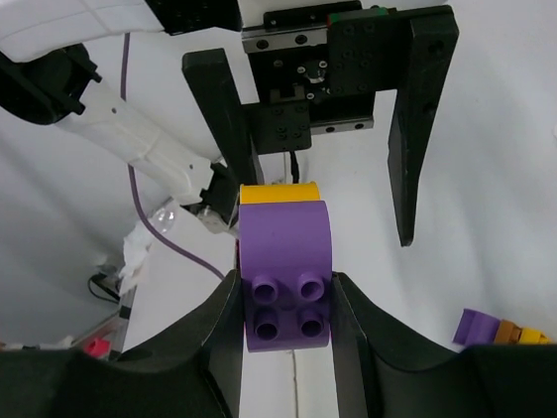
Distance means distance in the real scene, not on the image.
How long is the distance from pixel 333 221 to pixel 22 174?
0.937 metres

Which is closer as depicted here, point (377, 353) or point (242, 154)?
point (377, 353)

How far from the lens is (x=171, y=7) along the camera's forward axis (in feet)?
0.886

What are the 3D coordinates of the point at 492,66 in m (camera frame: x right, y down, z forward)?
(0.275, -0.184, 0.492)

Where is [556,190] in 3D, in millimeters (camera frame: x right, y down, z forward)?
(268, -18, 361)

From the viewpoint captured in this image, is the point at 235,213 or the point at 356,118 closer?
the point at 356,118

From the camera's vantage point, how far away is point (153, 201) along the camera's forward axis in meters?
1.108

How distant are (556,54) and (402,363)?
0.516 m

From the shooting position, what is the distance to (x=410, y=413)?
5.2 centimetres

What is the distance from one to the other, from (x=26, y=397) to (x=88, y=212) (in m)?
1.302

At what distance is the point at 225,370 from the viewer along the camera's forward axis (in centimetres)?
9.0

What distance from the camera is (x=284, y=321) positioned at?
0.449ft

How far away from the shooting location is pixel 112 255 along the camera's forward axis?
4.475 feet

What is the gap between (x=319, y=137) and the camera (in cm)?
70.2

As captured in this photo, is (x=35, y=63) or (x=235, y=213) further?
(x=235, y=213)

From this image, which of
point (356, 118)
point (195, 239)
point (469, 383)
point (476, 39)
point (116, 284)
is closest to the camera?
point (469, 383)

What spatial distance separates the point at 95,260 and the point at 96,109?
1067mm

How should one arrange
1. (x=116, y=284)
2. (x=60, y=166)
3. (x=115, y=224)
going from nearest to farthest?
(x=60, y=166)
(x=115, y=224)
(x=116, y=284)

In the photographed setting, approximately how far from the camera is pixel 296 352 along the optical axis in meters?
0.501

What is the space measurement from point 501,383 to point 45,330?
2033mm

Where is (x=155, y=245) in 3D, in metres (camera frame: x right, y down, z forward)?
(-0.315, 0.094, 1.008)

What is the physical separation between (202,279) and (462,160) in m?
0.512

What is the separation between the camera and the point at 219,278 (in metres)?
0.714
